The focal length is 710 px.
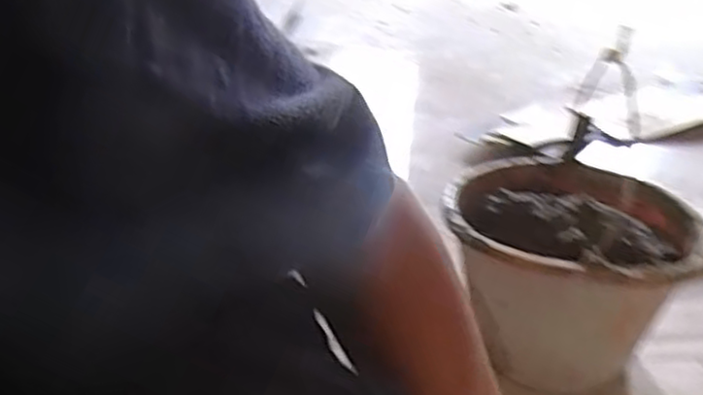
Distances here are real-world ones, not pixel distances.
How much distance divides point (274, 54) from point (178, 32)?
0.191 ft

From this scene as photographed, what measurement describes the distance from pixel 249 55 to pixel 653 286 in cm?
54.0

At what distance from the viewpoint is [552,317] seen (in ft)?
2.384

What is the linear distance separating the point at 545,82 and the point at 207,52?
1.458 meters

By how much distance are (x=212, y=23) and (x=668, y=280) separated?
0.576 m

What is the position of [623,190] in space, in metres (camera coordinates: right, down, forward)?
(0.334, -0.009, 0.849)

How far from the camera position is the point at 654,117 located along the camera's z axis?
143.9 cm

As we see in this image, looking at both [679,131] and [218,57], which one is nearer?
[218,57]

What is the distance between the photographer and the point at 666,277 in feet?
2.221

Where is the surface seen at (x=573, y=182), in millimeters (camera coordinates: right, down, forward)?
(275, -18, 865)

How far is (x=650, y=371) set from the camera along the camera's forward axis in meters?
0.830

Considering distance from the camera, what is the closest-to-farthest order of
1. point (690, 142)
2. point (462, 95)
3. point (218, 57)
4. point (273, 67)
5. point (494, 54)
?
point (218, 57) < point (273, 67) < point (690, 142) < point (462, 95) < point (494, 54)

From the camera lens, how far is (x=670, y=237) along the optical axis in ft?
2.662

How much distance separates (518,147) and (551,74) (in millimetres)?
493

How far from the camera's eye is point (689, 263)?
70.0 centimetres

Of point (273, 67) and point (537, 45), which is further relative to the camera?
point (537, 45)

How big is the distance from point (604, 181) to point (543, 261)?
22.7 cm

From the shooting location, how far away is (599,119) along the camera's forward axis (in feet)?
4.608

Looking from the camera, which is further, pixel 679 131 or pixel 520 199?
pixel 679 131

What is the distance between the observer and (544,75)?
1.648 meters

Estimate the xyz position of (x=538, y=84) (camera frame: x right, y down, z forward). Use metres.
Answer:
(0.421, -0.254, 1.578)

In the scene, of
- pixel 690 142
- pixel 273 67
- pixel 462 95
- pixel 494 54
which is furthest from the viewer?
pixel 494 54

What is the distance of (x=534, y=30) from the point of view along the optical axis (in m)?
1.990
